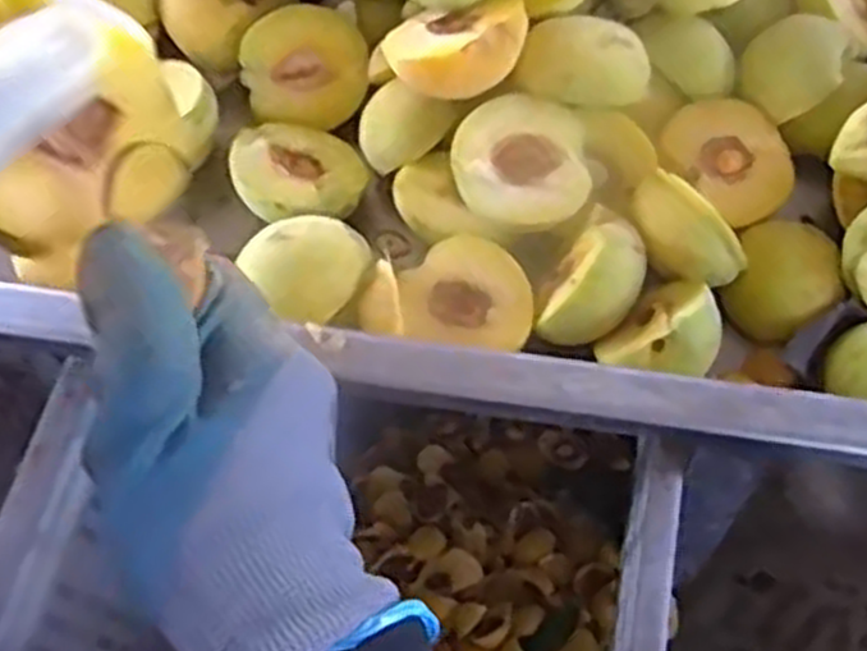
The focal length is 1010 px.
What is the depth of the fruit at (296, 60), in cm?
48.6
